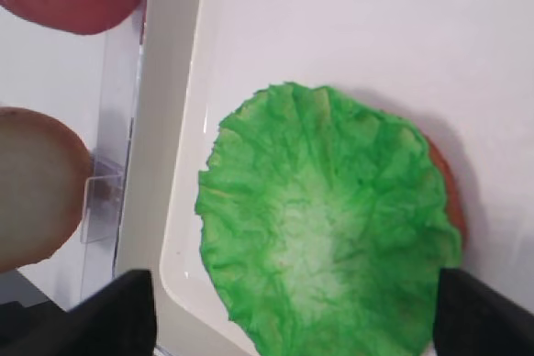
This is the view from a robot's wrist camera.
the placed bun near (46, 162) lateral side: left
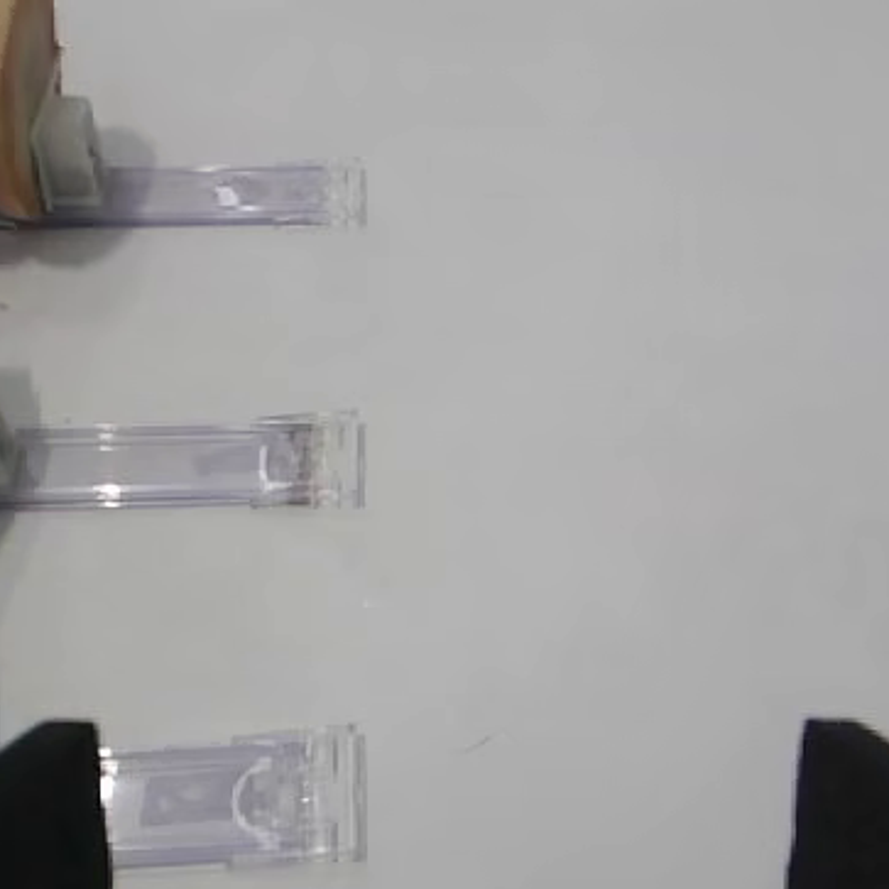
the placed bun near (1, 60) lateral side: left
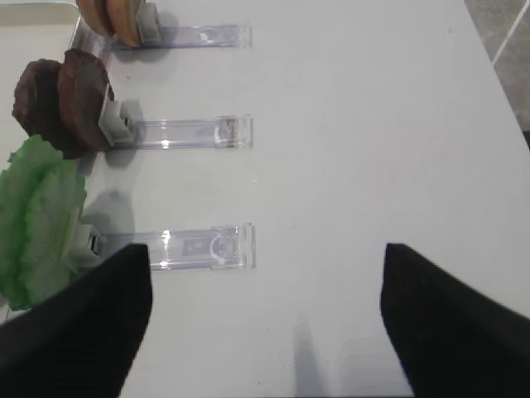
the placed bun near (96, 14) lateral side: left
